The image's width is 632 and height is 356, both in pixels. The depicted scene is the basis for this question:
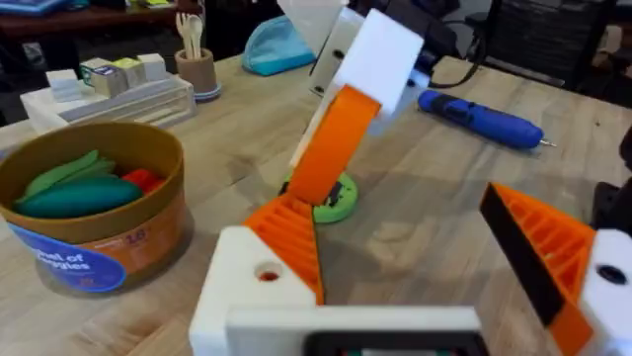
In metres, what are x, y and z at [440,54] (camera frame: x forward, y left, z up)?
(0.210, -0.074, 0.074)

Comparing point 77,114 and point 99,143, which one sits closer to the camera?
point 99,143

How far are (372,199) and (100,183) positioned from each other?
292 mm

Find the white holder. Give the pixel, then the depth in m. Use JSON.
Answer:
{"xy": [247, 287], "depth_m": 0.098}

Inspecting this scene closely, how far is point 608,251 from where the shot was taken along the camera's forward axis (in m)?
0.109

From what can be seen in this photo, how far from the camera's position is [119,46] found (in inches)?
114.22

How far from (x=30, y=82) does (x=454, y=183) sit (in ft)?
9.613

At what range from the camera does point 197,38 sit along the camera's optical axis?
0.592 meters

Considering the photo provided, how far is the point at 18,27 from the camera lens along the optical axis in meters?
1.100

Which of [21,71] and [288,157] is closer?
[288,157]

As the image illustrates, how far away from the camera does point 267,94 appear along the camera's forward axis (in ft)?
2.126

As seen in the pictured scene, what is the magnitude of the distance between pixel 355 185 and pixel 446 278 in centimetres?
14.3

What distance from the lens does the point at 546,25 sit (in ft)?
4.702

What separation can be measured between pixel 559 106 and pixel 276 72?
586 mm

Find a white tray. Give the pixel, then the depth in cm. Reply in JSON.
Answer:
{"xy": [107, 103], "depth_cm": 47.0}

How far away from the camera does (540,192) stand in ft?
1.611

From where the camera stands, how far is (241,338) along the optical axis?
0.084 m

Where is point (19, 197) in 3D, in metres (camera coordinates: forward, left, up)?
(0.290, 0.237, -0.013)

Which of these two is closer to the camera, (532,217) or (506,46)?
(532,217)
